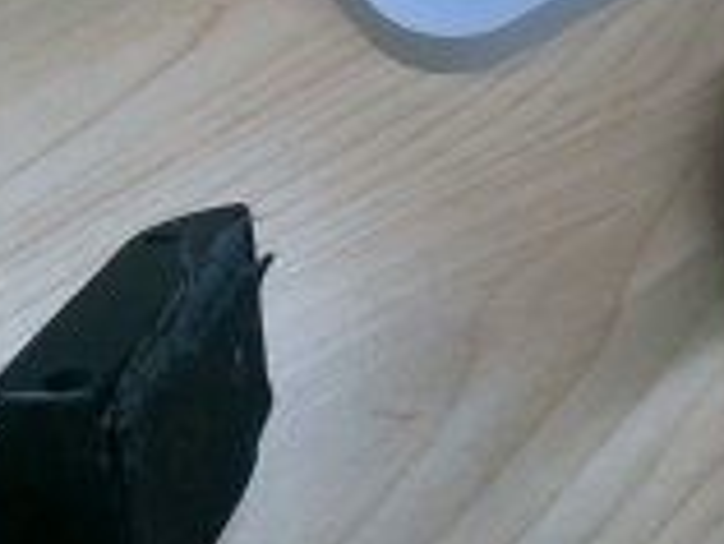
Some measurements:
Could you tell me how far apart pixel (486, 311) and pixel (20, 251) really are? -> 9.3 cm or so.
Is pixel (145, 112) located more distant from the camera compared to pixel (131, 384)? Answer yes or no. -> yes
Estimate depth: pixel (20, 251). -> 21.1 cm, roughly.
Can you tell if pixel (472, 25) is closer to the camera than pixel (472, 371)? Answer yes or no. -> no
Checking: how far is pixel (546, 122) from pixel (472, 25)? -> approx 2.6 cm
